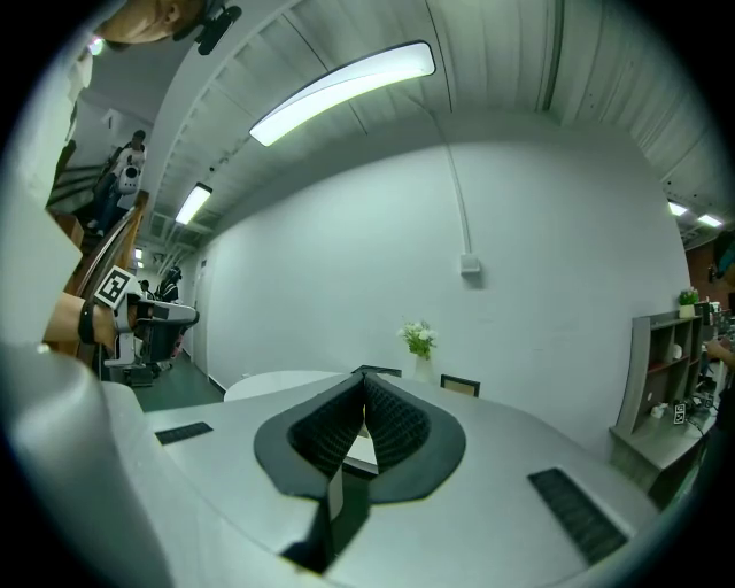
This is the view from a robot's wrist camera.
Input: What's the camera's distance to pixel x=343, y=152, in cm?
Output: Its depth is about 125.0 centimetres.
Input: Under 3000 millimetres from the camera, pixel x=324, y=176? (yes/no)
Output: yes
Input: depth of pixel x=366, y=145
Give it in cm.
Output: Somewhere near 115.6 centimetres.
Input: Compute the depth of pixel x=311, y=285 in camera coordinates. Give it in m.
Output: Somewhere near 1.171 metres.
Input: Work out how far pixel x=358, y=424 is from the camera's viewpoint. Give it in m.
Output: Somewhere near 0.099 metres.
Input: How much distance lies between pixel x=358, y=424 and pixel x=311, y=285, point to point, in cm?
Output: I'd say 114.5 centimetres.
